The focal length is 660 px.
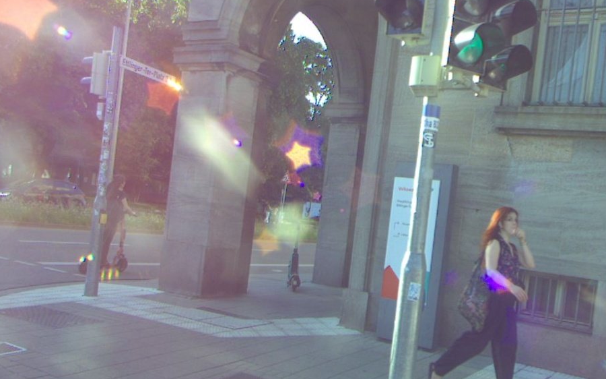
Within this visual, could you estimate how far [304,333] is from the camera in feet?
24.6

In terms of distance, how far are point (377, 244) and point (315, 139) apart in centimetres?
5896

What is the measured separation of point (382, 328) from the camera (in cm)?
723

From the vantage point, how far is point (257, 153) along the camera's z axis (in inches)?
411

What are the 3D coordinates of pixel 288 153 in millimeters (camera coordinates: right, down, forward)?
(-1144, -2996, 58543)

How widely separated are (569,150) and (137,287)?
679 cm

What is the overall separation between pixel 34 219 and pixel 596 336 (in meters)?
16.8

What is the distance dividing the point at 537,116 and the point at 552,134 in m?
0.24

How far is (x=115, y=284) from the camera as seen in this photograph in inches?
434

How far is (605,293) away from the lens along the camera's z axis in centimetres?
625

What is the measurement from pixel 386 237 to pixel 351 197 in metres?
5.00

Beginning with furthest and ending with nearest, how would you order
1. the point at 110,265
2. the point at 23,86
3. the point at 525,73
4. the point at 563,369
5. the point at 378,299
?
1. the point at 23,86
2. the point at 110,265
3. the point at 378,299
4. the point at 563,369
5. the point at 525,73

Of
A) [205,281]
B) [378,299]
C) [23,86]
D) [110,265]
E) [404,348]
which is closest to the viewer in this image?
[404,348]

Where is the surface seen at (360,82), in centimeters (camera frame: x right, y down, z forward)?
(113, -196, 1280)

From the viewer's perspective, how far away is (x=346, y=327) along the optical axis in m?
7.89

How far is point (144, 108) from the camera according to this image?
4497cm

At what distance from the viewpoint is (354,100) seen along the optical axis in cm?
1288

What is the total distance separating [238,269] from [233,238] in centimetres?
49

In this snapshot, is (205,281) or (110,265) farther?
(110,265)

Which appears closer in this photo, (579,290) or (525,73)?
(525,73)

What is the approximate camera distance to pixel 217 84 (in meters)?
9.63

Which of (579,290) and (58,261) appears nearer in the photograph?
(579,290)

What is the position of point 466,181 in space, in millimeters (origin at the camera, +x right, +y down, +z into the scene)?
(1825, -87, 7258)
